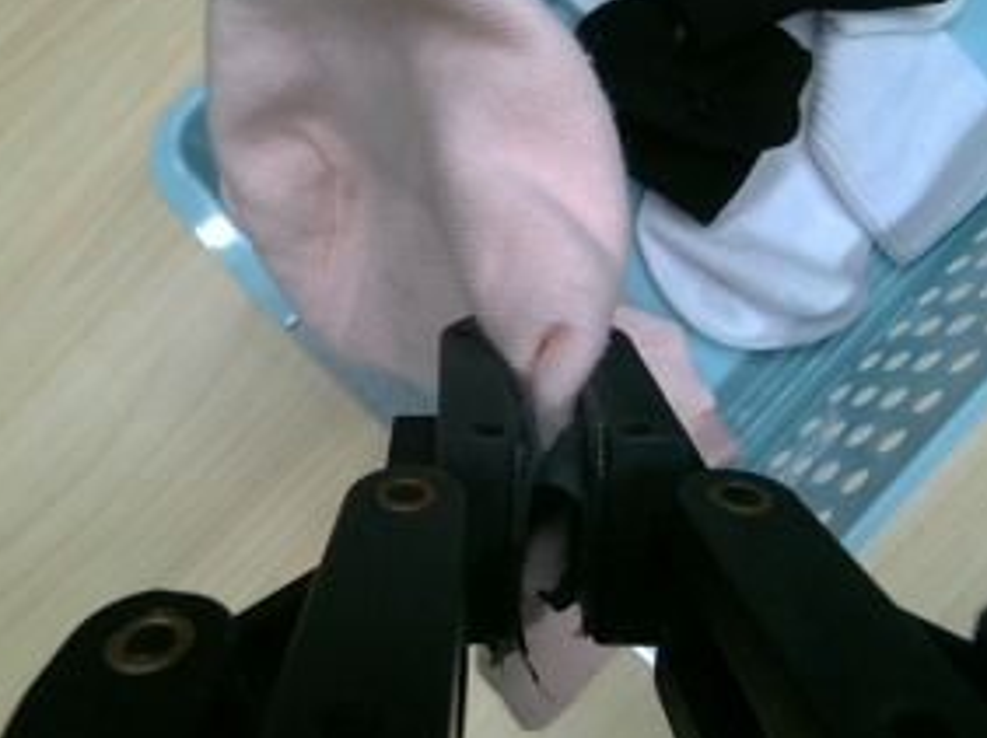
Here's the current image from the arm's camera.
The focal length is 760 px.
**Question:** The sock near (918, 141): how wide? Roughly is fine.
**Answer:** It's about 3 inches across.

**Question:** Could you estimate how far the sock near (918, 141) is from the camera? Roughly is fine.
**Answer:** I'd estimate 11 inches.

